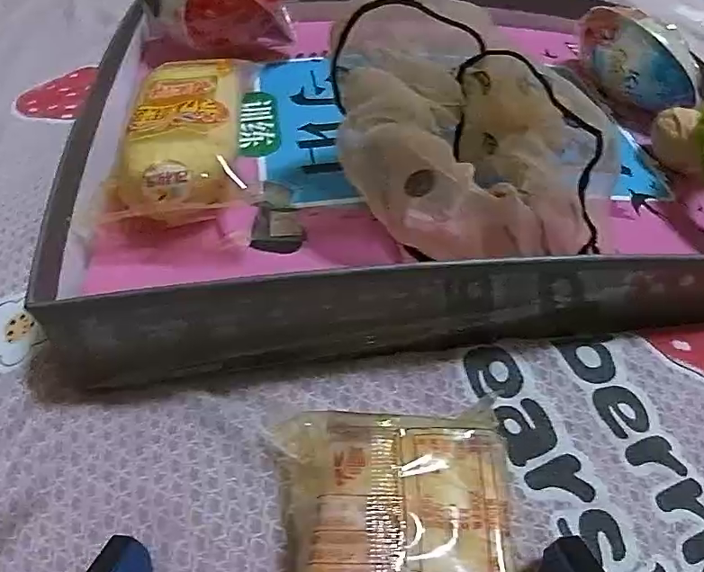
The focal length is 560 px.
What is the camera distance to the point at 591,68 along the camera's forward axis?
255mm

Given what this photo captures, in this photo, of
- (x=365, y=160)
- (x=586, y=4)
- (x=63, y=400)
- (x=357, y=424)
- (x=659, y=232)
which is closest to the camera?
(x=357, y=424)

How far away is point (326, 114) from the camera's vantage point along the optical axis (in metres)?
0.227

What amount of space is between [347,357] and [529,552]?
0.227 ft

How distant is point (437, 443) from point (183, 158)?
112 mm

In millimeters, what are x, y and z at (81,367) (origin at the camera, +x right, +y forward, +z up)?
(-72, 134, -19)

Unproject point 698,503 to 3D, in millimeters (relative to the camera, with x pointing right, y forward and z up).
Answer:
(93, 119, -54)

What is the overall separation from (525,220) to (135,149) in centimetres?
11.9

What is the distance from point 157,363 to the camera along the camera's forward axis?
13.6cm

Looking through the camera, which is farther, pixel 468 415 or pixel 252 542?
pixel 468 415

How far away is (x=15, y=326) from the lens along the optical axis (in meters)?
0.149

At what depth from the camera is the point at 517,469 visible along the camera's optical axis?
0.129 m

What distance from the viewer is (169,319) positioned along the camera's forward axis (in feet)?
0.420

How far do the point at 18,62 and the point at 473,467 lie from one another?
1.074ft

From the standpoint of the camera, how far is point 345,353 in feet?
0.483

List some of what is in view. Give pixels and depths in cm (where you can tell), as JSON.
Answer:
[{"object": "sheer beige cloth", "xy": [450, 154]}, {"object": "shallow grey tray", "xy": [406, 307], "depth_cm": 14.0}]

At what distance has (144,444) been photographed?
0.419ft

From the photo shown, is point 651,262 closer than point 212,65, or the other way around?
point 651,262
